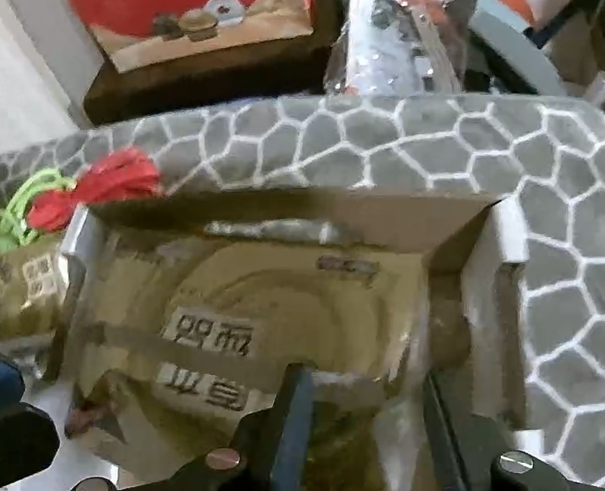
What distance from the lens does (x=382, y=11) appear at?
20.50 inches

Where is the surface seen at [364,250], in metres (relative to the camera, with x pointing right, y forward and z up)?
(0.021, 0.147, -0.002)

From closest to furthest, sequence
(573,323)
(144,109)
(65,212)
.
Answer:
(573,323), (65,212), (144,109)

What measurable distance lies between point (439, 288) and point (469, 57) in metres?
0.396

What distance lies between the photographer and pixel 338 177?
9.08 inches

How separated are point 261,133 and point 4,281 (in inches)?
6.73

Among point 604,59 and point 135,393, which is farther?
point 604,59

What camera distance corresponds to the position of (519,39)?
17.22 inches

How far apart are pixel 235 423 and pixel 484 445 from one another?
0.073 m

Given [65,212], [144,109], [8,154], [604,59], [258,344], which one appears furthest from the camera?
[144,109]

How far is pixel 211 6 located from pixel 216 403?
0.565 meters

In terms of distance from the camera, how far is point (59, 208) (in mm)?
227

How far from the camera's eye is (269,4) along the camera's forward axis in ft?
1.757

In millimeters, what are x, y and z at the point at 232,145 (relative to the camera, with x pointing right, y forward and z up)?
(-42, 256, 59)

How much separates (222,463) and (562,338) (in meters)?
0.160

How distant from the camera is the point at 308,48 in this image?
57.2cm

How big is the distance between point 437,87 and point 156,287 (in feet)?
1.389

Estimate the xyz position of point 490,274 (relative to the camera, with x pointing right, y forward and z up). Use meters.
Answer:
(0.063, 0.138, -0.010)

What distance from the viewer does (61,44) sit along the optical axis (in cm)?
59.2

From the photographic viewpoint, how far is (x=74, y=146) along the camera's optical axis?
0.295m

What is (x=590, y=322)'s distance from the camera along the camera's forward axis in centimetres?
16.8

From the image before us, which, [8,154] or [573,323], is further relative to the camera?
[8,154]

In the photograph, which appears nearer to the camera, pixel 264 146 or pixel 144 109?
pixel 264 146
